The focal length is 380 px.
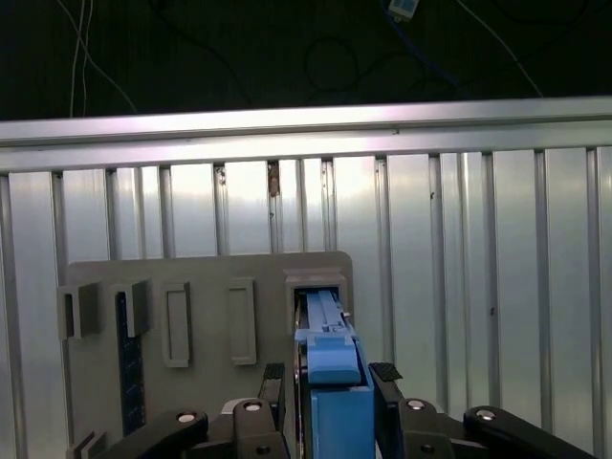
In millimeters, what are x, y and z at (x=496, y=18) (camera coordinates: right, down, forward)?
(515, -574, 1002)

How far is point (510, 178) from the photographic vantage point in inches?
11.04

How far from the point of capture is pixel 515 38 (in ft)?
3.291

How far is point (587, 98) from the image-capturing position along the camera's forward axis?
0.277 m

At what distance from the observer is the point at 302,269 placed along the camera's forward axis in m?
0.272

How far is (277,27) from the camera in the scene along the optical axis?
0.989 m

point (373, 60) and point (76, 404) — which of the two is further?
point (373, 60)

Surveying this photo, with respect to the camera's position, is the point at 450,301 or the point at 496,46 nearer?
the point at 450,301

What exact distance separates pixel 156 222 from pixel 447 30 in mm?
1025

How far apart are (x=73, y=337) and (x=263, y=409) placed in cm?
20.7

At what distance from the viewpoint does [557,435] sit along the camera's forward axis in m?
0.285

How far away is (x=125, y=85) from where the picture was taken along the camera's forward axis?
989mm

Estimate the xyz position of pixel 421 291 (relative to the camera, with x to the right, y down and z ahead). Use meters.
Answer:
(0.088, 0.043, 0.283)

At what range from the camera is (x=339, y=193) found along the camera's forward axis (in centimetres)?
27.9

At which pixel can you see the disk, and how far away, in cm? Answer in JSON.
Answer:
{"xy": [335, 392], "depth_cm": 12.2}

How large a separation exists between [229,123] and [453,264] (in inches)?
7.67

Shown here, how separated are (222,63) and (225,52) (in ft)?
0.102
